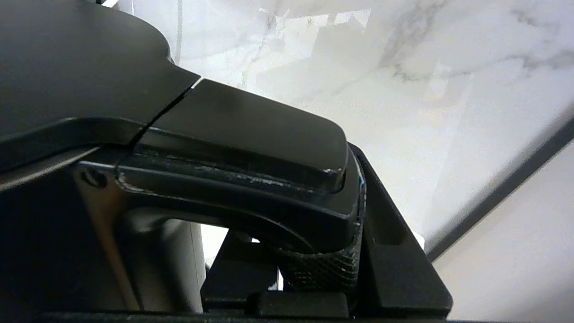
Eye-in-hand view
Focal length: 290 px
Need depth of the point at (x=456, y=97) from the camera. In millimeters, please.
Approximately 221 mm.
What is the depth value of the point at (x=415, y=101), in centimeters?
Looks like 24 cm.
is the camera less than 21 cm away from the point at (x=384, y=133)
No
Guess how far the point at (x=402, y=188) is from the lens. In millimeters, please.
Approximately 286 mm.
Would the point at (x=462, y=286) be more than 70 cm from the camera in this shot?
No
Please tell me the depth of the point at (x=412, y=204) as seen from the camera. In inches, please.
I'd say 11 in.
